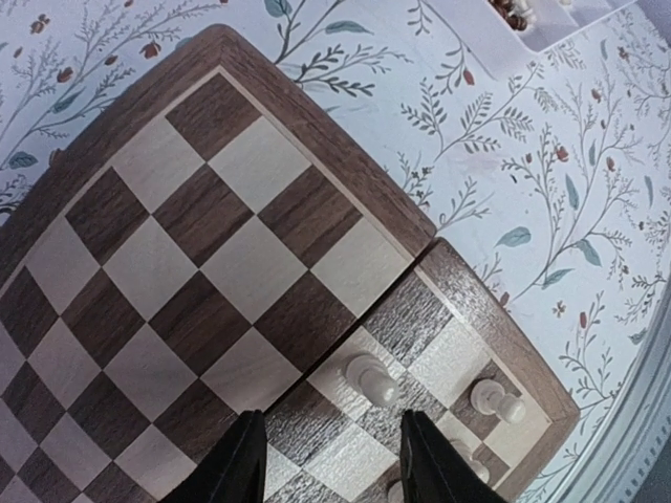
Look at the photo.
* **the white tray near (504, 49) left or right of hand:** right
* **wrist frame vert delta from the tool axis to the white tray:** up: 11.7 cm
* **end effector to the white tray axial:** 13.7 cm
